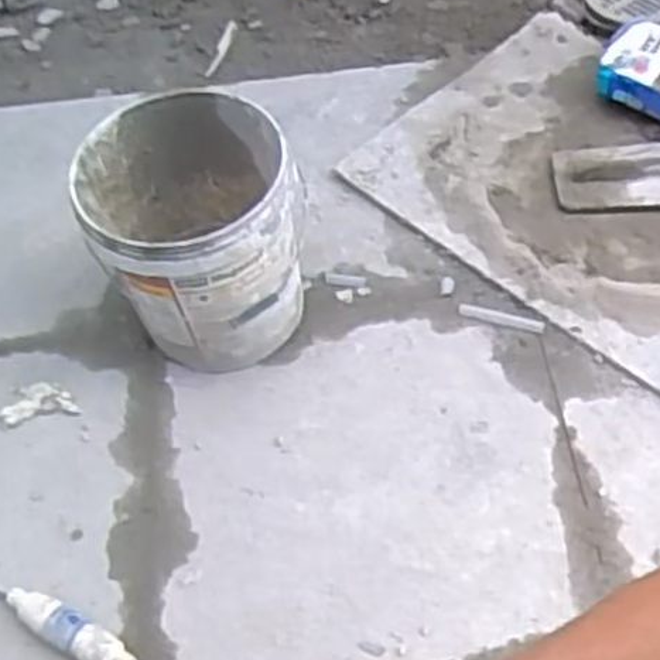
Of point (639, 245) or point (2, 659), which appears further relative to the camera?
point (639, 245)

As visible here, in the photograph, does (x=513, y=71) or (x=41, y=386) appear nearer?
(x=41, y=386)

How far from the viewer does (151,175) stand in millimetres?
1415

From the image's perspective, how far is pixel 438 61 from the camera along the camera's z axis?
71.99 inches

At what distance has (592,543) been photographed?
1.244m

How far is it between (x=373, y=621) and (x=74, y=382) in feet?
1.854

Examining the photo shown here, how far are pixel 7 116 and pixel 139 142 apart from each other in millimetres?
547

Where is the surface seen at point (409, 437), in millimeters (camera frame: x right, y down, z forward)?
(112, 152, 1353)

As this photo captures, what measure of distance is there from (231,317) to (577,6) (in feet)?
3.417

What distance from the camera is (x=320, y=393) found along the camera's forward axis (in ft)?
4.630

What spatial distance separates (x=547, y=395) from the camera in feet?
4.547

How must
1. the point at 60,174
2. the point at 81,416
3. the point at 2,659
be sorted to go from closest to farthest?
the point at 2,659, the point at 81,416, the point at 60,174

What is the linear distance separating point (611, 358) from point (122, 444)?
0.721m

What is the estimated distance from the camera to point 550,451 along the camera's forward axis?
133.5 centimetres

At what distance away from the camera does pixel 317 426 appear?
137.6 centimetres

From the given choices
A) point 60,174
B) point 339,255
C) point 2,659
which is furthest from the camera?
point 60,174

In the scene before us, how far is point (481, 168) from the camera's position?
162.2cm

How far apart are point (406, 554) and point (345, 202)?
2.069ft

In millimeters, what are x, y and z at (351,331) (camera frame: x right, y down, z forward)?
(33, 2, 1470)

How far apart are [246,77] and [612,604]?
5.566ft

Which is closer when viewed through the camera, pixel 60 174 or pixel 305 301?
pixel 305 301

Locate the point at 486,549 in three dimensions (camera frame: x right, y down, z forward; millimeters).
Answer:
(205, 287, 1249)

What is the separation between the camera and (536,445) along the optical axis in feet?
4.399
